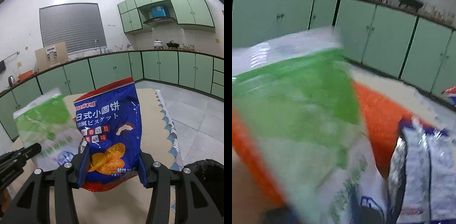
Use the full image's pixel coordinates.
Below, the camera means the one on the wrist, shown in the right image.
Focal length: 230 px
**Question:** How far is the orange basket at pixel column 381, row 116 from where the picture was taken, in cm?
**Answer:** I'd say 24.3 cm.

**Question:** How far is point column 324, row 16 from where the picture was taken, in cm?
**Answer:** I'd say 237.2 cm.

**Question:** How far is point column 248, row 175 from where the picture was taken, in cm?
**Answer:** I'd say 20.1 cm.

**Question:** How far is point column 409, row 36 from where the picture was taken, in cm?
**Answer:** I'd say 216.2 cm.

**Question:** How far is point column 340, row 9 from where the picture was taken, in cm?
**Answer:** I'd say 247.1 cm.

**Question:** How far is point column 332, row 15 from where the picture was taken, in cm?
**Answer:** I'd say 248.5 cm.

